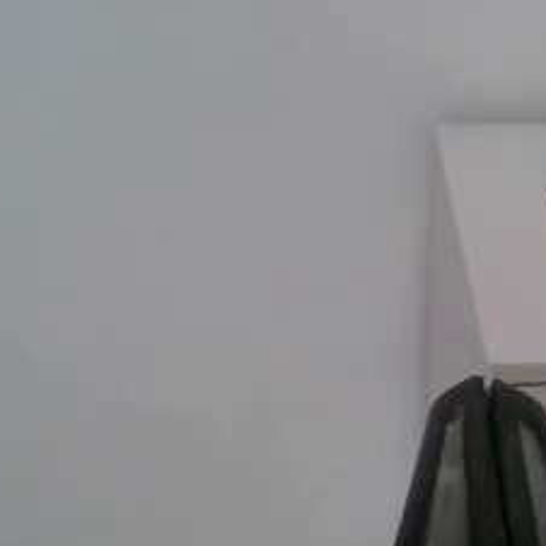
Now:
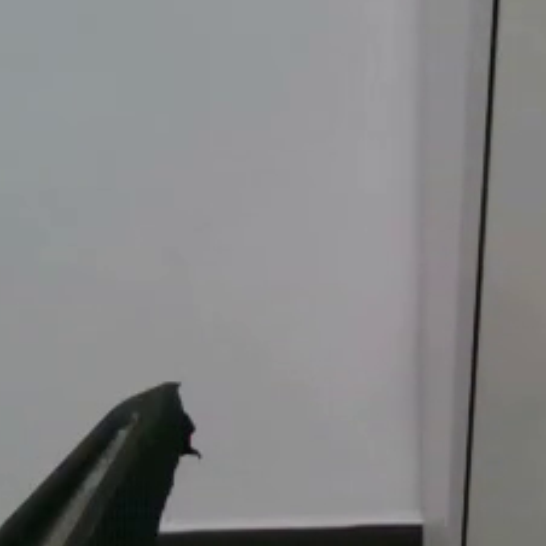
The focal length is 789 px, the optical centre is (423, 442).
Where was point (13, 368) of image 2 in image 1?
out of view
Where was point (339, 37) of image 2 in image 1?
[350, 350]
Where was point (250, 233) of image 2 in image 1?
[263, 494]
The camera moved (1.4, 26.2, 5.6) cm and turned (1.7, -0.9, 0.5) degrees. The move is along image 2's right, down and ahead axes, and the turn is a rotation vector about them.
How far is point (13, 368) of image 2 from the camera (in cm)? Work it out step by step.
In image 1: out of view, so can't triangulate
Estimated depth: about 77.4 cm
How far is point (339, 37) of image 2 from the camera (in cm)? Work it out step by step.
In image 1: (350, 350)
Lens distortion: small
Corrected for the turn = (350, 350) rotated by (-1.7, 0.9, -0.5) degrees = (362, 374)
Shift in y = 374 - 37 = 337 px
Pixels from centre = 374 - 442 = -68 px
Depth = (focal length * move down - pixels from centre * move ahead) / shift = (789 * 26.2 - (-68) * 5.6) / 337 = (20671.8 - (-380.8)) / 337 = 21052.6 / 337 = 62.5 cm
